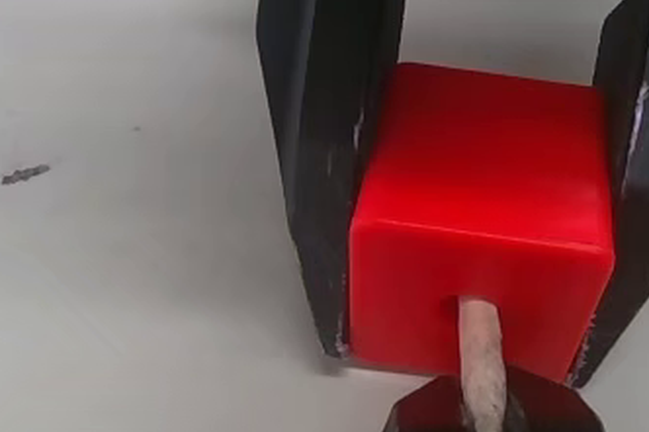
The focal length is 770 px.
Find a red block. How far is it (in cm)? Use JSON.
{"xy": [483, 200], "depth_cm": 8.8}
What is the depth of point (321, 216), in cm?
9.1
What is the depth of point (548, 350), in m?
0.098
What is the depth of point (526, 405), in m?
0.086
